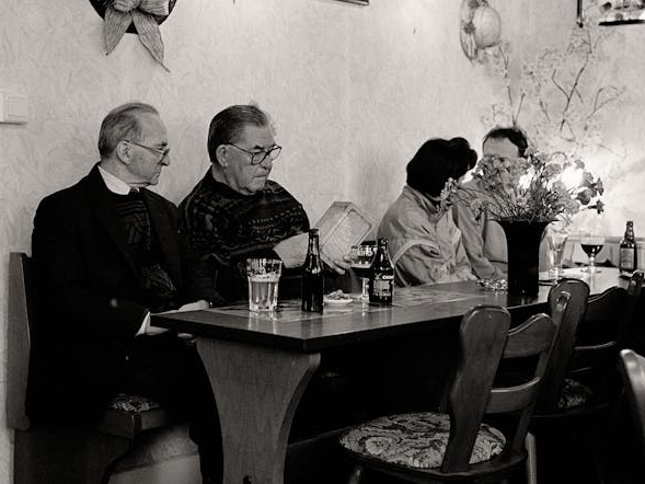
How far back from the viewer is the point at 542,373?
256 cm

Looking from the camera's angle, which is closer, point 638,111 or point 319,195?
point 319,195

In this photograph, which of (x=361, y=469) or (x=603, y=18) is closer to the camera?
(x=361, y=469)

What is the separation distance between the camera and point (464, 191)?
354 centimetres

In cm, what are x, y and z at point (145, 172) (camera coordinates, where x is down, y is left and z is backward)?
(-25, 63, -340)

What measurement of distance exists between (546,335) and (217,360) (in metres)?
0.87

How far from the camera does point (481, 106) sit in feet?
18.4

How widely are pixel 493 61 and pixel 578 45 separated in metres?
0.51

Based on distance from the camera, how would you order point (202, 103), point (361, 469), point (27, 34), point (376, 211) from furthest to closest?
1. point (376, 211)
2. point (202, 103)
3. point (27, 34)
4. point (361, 469)

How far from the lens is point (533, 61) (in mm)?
5716

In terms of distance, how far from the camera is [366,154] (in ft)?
16.0

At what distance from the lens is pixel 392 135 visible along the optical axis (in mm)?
5014

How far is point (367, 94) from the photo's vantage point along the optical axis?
4.86 meters

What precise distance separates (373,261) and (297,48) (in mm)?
1740

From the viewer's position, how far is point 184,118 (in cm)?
394

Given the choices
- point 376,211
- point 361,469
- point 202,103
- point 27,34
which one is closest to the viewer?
point 361,469

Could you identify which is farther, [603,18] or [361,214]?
[603,18]

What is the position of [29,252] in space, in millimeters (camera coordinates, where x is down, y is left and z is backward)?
(36, 1029, -3394)

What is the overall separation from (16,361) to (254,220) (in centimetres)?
107

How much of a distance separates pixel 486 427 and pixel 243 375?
2.32ft

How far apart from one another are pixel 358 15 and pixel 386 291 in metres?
2.19

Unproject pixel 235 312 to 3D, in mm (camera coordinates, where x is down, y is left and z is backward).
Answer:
(202, 247, -2751)

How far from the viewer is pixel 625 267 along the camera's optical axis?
171 inches
